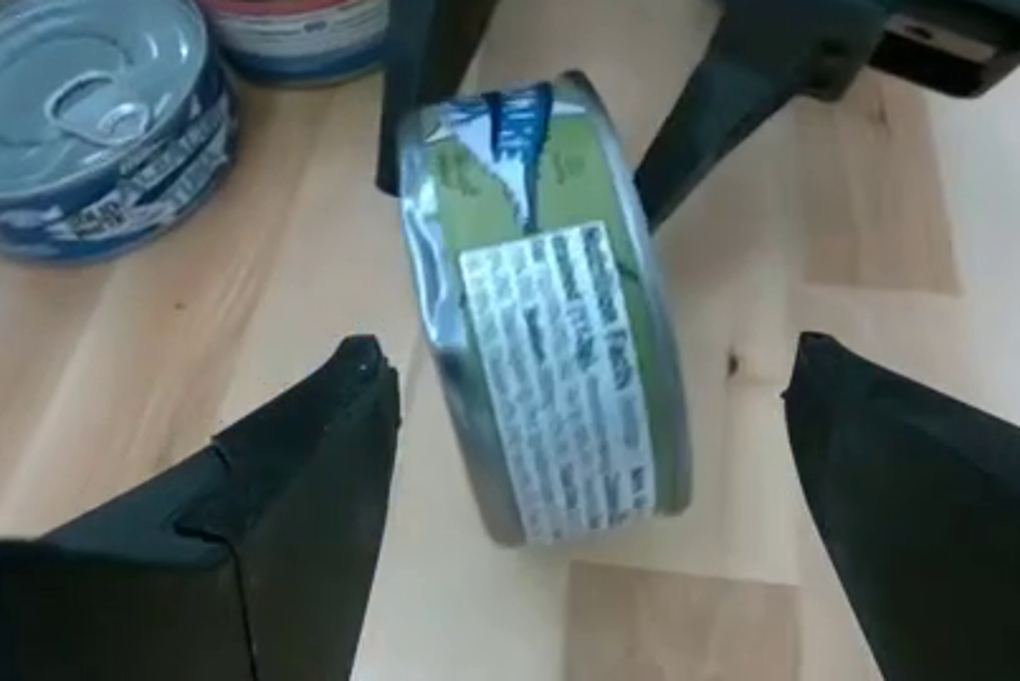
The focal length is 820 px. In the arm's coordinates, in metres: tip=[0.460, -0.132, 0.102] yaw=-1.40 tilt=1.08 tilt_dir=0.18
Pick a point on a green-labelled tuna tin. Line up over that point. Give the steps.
Green-labelled tuna tin: at (545, 317)
Spot straight below the gripper: (582, 455)
Error right in the image ~ -0.006 m
Error up in the image ~ 0.014 m
Image right, in the arm's axes = (cos(yaw), sin(yaw)) = (cos(-1.40), sin(-1.40)) = (0.170, -0.985)
Image up, in the arm's axes = (-sin(yaw), cos(yaw)) = (0.985, 0.170)
Move = error right * image right + error up * image up = -0.006 * (0.170, -0.985) + 0.014 * (0.985, 0.170) = (0.013, 0.008) m
Target = tip + move = (0.460, -0.132) + (0.013, 0.008) = (0.473, -0.124) m
Distance to move = sqrt(0.013**2 + 0.008**2) = 0.015 m
Already lined up (within 0.02 m)? 0.015 < 0.02, so yes
